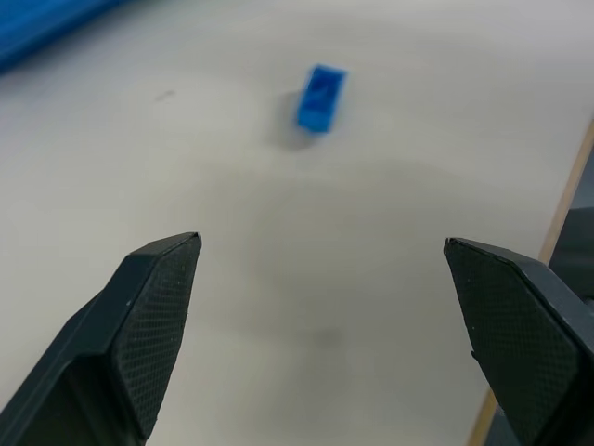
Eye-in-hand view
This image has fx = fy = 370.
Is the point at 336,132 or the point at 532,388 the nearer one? point at 532,388
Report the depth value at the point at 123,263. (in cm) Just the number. 7.2
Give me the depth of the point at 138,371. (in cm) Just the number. 6.3
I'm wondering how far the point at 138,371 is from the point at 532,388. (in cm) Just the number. 7.0
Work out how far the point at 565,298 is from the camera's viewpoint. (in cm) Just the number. 6.4
